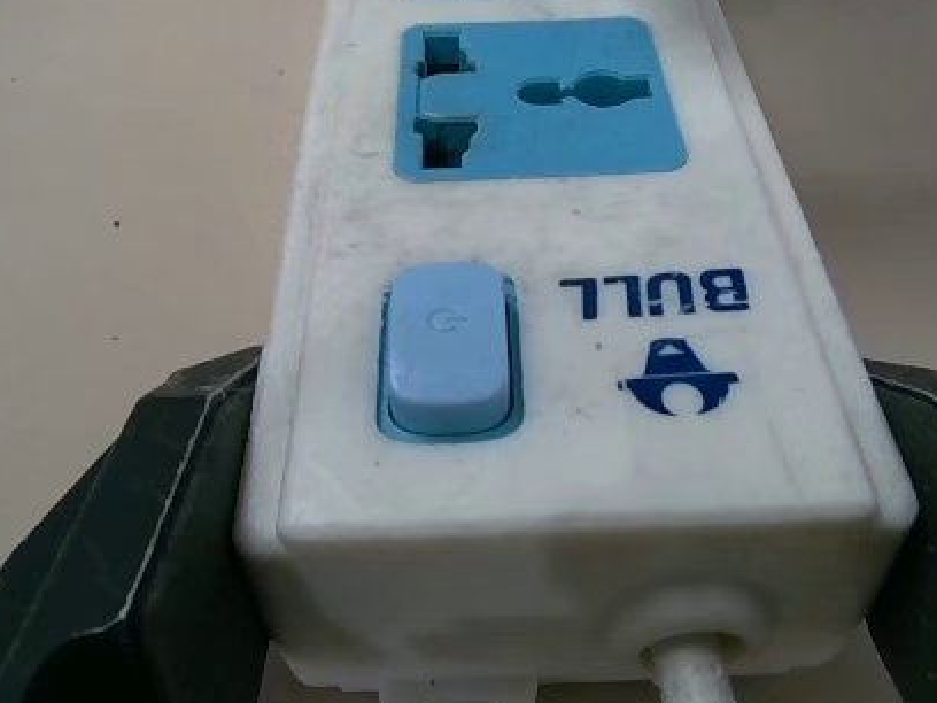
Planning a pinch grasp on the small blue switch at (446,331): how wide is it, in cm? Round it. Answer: Roughly 1 cm
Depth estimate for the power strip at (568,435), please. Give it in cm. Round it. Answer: Roughly 8 cm
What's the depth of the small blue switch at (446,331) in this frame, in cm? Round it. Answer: Roughly 8 cm
